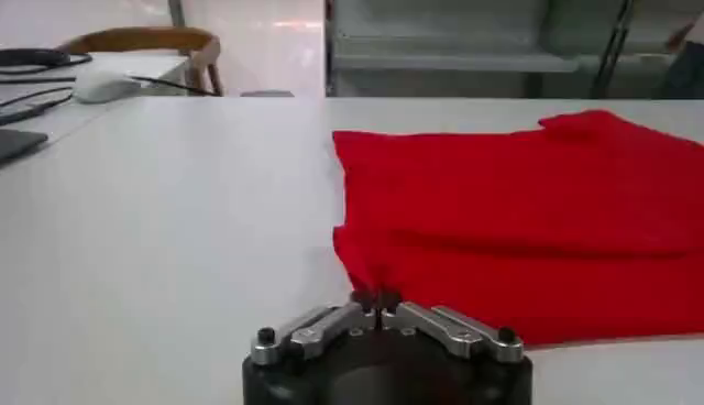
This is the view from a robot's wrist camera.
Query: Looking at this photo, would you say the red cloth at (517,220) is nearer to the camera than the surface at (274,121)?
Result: yes
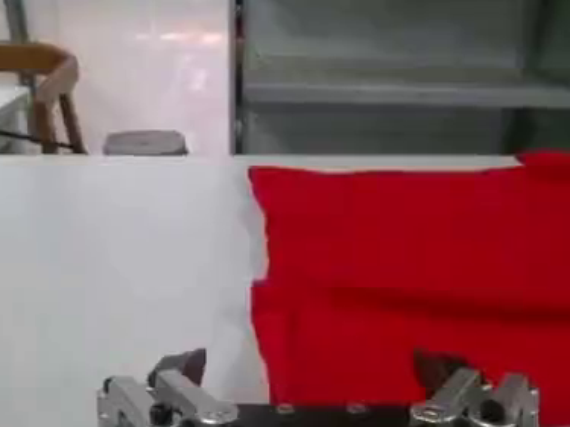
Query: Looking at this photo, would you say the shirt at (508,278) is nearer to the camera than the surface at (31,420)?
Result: no
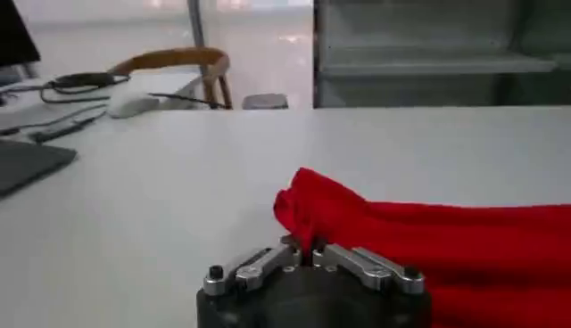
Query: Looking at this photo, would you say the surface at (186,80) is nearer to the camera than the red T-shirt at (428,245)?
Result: no
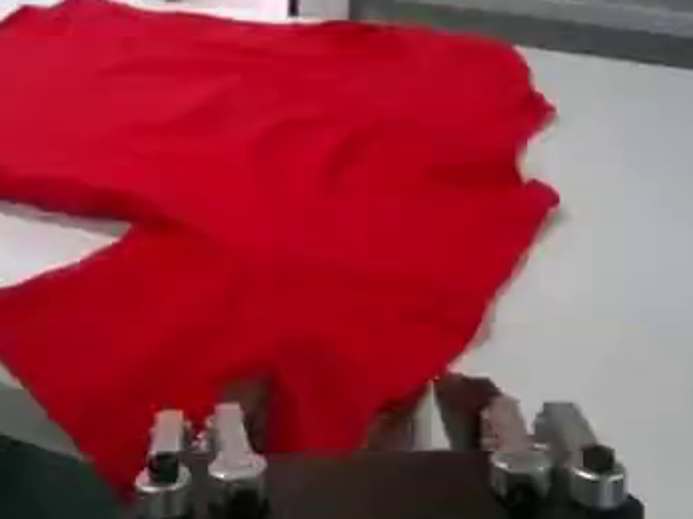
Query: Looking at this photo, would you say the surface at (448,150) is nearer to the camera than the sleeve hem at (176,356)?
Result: no
